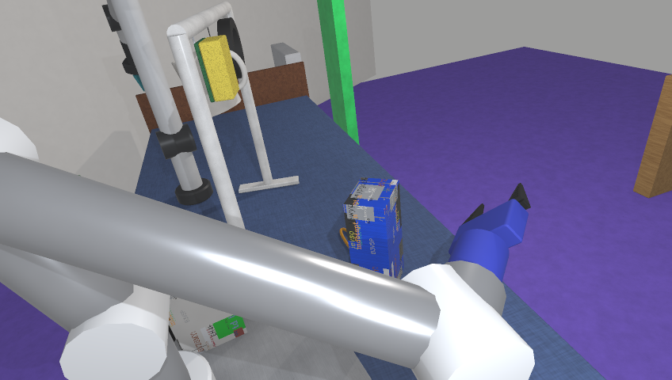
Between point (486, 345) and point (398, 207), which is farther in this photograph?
point (398, 207)

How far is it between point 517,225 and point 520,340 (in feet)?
0.548

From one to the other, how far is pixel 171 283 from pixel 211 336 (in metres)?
0.319

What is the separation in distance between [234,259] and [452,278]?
0.691 feet

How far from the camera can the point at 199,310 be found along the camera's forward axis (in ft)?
1.889

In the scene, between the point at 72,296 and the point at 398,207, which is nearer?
the point at 72,296

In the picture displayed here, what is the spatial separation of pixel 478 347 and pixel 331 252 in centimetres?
48.2

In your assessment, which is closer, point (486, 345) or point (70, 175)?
point (486, 345)

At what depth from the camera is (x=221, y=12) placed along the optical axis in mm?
726

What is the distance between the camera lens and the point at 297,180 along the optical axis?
41.04 inches

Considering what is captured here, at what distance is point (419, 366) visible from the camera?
0.347m

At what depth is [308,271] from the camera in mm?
342

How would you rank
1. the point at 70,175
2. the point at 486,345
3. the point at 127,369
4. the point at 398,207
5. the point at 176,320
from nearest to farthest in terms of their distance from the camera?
the point at 486,345
the point at 70,175
the point at 127,369
the point at 176,320
the point at 398,207

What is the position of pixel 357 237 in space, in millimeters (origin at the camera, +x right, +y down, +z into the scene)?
(33, 72, 606)

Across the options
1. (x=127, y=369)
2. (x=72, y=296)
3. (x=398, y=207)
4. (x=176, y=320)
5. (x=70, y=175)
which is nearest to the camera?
(x=70, y=175)

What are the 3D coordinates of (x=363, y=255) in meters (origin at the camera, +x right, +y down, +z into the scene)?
(0.043, 0.103, 0.621)

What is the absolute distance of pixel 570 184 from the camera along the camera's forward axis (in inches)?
101.10

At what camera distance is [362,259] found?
626mm

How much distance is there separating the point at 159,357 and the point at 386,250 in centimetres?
33.0

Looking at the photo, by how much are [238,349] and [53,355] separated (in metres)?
1.820

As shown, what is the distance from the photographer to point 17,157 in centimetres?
34.4

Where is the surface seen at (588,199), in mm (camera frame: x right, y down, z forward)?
(1533, 60, 2395)

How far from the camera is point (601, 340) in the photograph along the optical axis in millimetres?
1578
